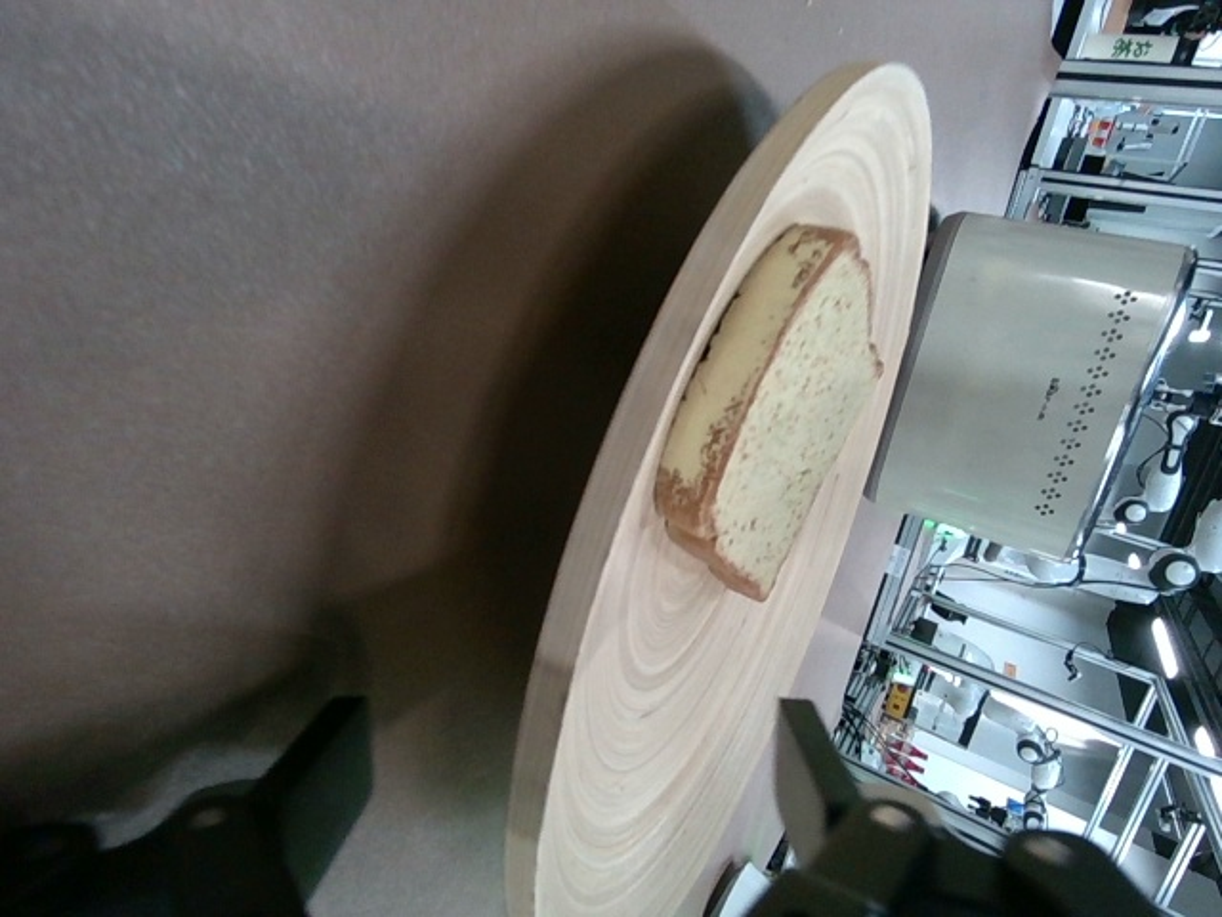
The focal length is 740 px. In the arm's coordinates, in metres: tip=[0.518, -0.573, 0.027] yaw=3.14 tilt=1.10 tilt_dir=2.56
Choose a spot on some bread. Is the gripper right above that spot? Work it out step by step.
Bread: pixel (783, 383)
Going straight down, the gripper lands at: (448, 681)
Gap right in the image ≈ 0.063 m
Gap up in the image ≈ 0.067 m
Image right, in the arm's axes = (cos(yaw), sin(yaw)) = (cos(3.14), sin(3.14)) = (-1.000, 0.002)
Image up, in the arm's axes = (-sin(yaw), cos(yaw)) = (-0.002, -1.000)
Move = gap right × image right + gap up × image up = 0.063 × (-1.000, 0.002) + 0.067 × (-0.002, -1.000) = (-0.063, -0.067) m
New position = tip + move = (0.518, -0.573) + (-0.063, -0.067) = (0.455, -0.640) m
Length of the move = √((-0.063)² + (-0.067)²) = 0.092 m
Lined up (within 0.02 m)? 0.092 ≥ 0.02, so no
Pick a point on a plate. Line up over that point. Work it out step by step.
Plate: pixel (659, 677)
Going straight down, the gripper lands at: (448, 681)
Gap right in the image ≈ 0.052 m
Gap up in the image ≈ -0.034 m
Image right, in the arm's axes = (cos(yaw), sin(yaw)) = (cos(3.14), sin(3.14)) = (-1.000, 0.002)
Image up, in the arm's axes = (-sin(yaw), cos(yaw)) = (-0.002, -1.000)
Move = gap right × image right + gap up × image up = 0.052 × (-1.000, 0.002) + (-0.034) × (-0.002, -1.000) = (-0.052, 0.034) m
New position = tip + move = (0.518, -0.573) + (-0.052, 0.034) = (0.466, -0.539) m
Length of the move = √((-0.052)² + 0.034²) = 0.062 m
Lined up to begin with (within 0.02 m)? 0.062 ≥ 0.02, so no
